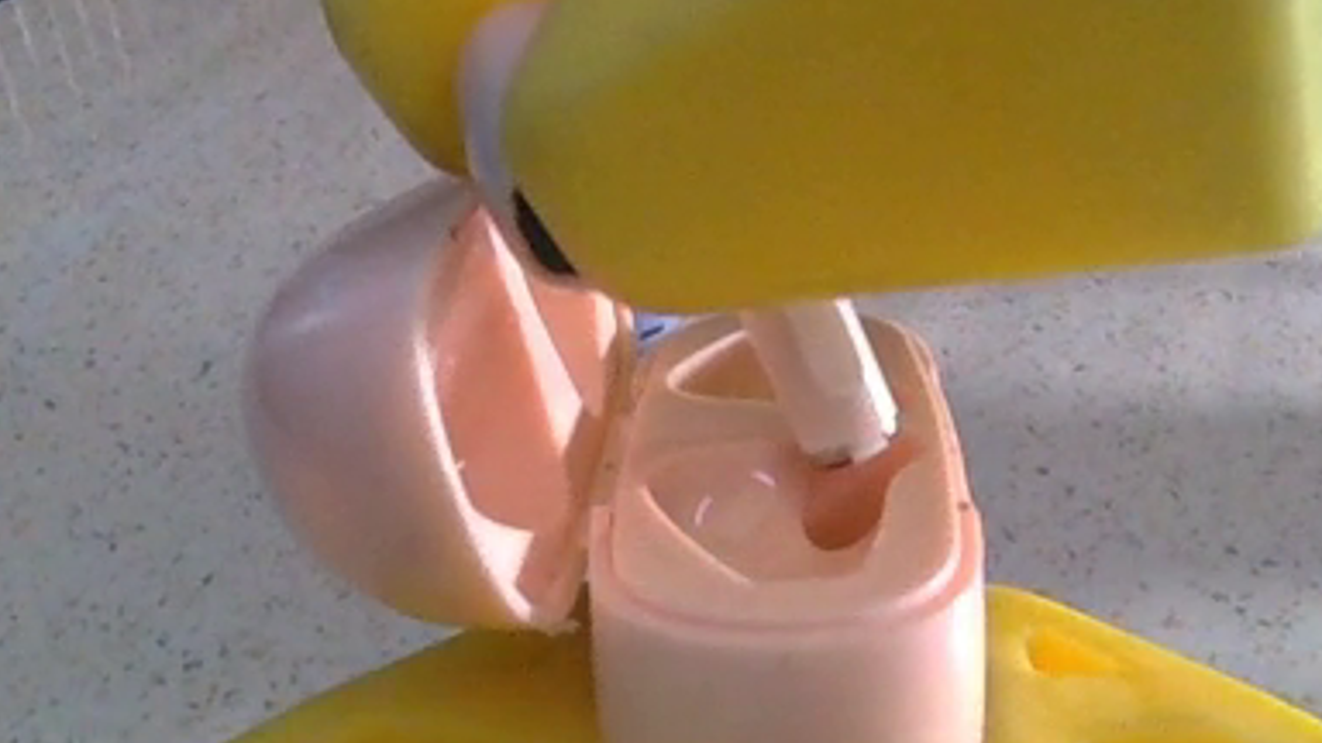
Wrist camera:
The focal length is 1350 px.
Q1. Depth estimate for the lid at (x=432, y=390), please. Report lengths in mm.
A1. Approximately 60 millimeters.

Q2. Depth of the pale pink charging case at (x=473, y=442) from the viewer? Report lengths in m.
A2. 0.06 meters from the camera.

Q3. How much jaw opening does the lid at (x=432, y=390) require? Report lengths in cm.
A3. 2 centimeters or so.

